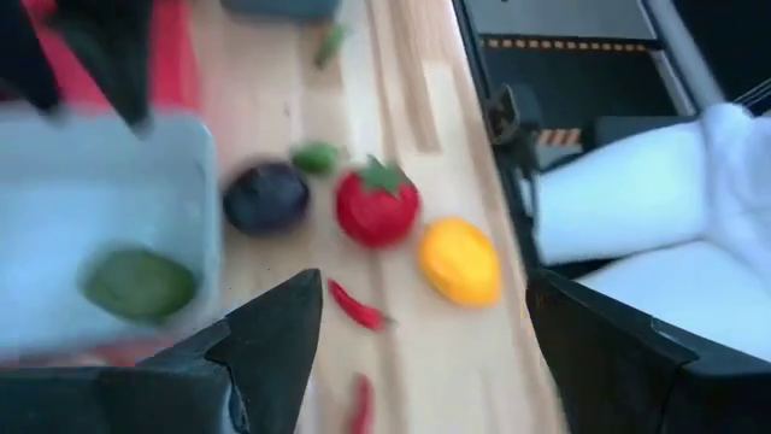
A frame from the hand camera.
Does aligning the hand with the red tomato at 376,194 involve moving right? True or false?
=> false
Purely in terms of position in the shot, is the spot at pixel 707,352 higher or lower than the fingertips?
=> lower
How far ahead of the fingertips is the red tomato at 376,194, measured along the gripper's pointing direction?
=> about 6.9 inches
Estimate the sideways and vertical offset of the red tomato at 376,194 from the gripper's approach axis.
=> left 0.8 inches; down 0.9 inches
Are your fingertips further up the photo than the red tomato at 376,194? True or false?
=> false
